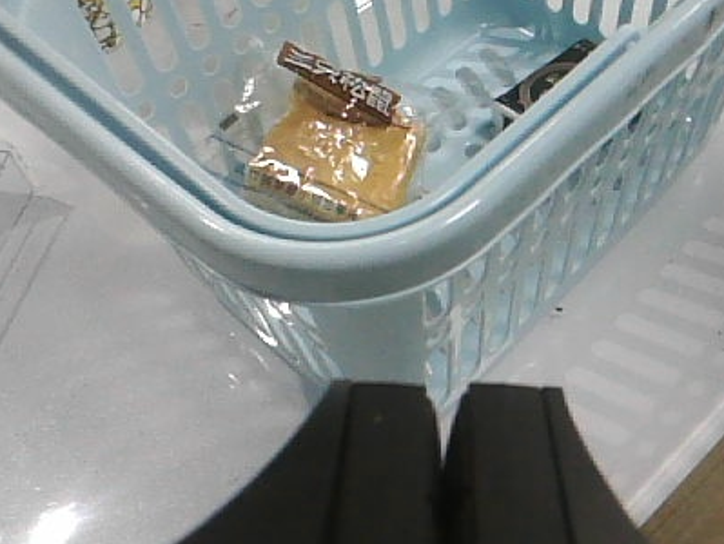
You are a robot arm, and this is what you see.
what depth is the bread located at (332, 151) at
Around 42.9 centimetres.
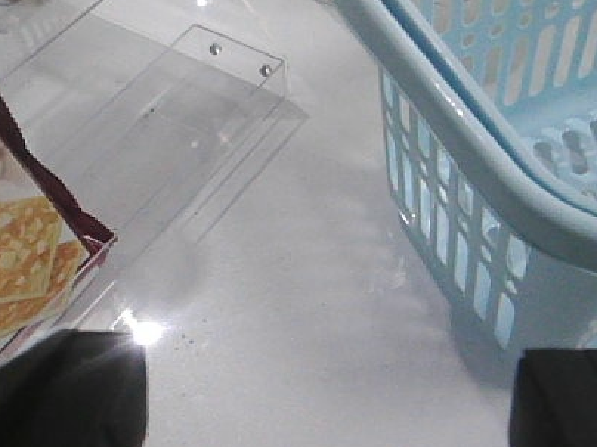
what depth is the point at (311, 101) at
Around 52.0 centimetres.
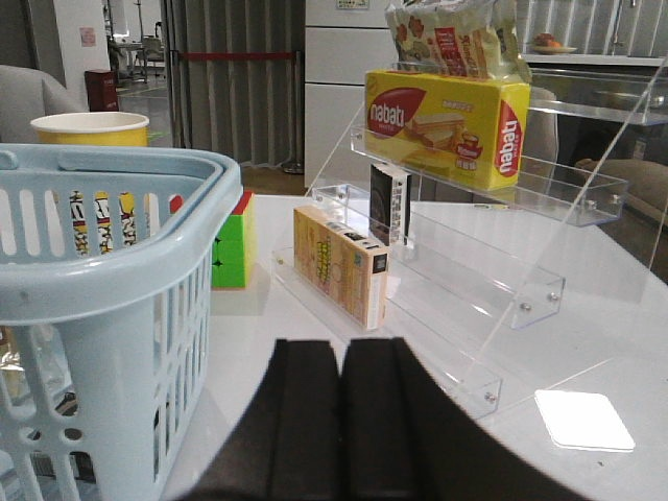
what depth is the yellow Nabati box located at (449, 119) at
Around 47.7 centimetres.
